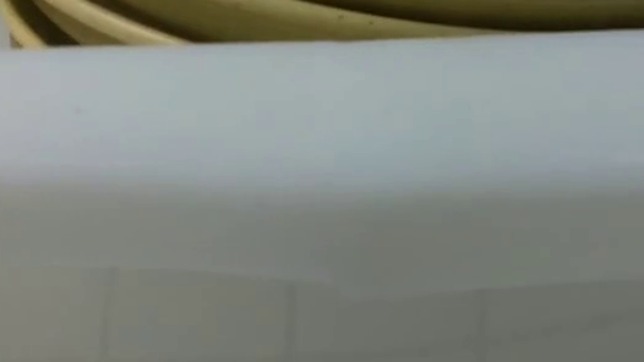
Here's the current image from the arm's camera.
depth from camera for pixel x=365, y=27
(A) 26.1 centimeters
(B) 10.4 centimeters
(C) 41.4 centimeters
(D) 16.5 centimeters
(D) 16.5 centimeters

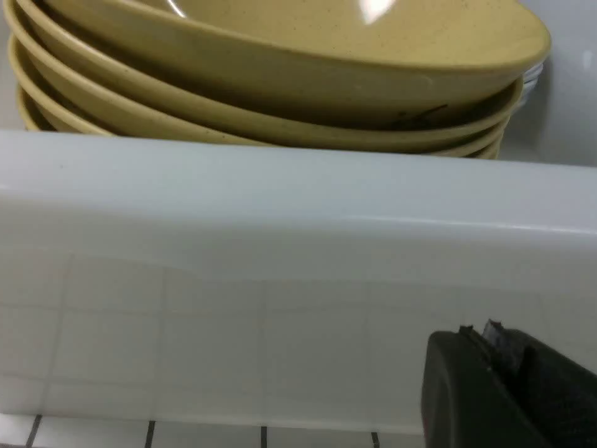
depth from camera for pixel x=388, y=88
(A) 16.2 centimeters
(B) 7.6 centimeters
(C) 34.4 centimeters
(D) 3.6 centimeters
(A) 16.2 centimeters

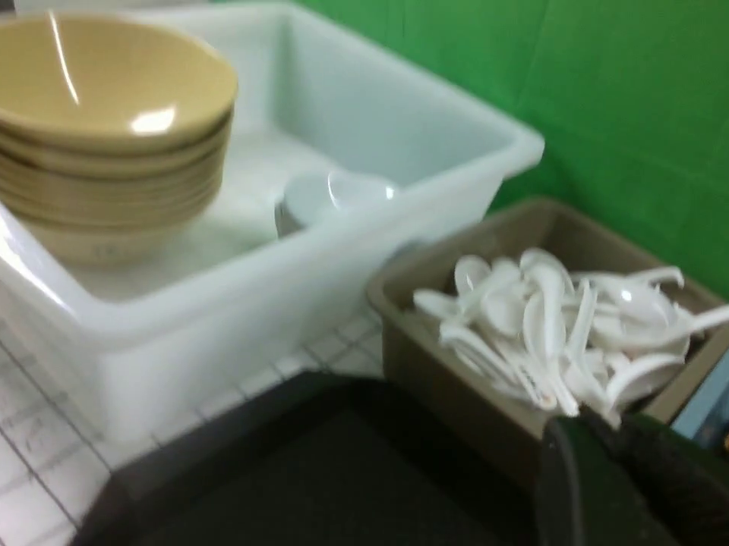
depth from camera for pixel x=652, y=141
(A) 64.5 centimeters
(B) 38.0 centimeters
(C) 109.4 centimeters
(A) 64.5 centimeters

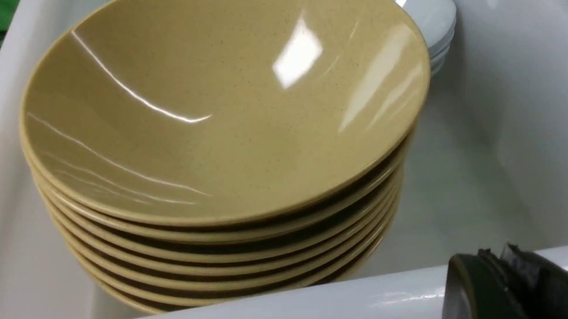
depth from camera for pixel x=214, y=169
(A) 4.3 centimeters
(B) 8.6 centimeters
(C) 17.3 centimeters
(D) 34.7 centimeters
(D) 34.7 centimeters

